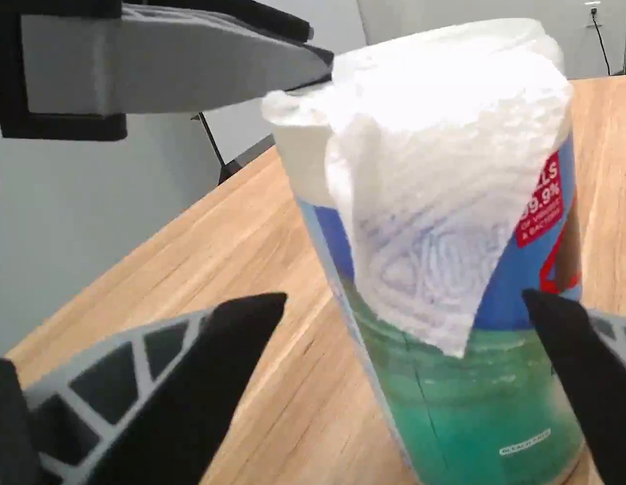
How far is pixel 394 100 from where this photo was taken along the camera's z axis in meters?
0.117

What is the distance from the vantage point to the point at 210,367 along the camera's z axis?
3.88 inches

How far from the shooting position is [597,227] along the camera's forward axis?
14.36 inches

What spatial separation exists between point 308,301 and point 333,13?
88.54 inches

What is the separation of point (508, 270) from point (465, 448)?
0.299 feet

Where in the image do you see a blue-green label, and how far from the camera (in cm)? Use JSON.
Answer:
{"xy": [468, 376], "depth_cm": 16.7}

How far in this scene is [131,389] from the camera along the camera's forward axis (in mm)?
86

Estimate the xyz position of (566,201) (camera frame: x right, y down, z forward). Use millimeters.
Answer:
(83, -12, 145)

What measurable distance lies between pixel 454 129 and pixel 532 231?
5.0 centimetres

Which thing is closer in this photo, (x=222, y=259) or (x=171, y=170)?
(x=222, y=259)

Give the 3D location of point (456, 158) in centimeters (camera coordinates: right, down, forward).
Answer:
(3.4, -2.0, 11.2)

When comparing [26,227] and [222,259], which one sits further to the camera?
[26,227]

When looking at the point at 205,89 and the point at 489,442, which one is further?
the point at 489,442

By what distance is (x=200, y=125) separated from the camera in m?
2.078

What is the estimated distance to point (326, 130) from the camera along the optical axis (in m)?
0.120

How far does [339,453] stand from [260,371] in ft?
0.329

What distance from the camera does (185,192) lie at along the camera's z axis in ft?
6.810

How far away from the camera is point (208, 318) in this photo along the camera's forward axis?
10.5cm

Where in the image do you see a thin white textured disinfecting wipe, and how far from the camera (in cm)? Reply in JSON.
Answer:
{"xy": [420, 214], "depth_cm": 11.6}
